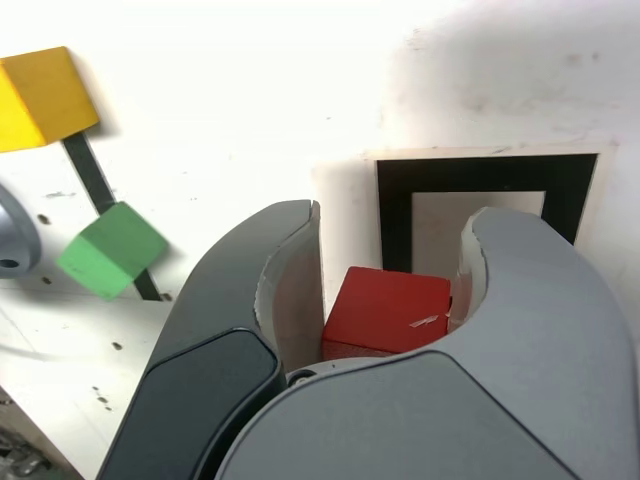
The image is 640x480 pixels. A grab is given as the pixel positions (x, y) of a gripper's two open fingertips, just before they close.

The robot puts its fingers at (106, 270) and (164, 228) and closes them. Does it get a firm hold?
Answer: Yes

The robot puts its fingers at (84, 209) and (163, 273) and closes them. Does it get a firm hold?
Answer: Yes

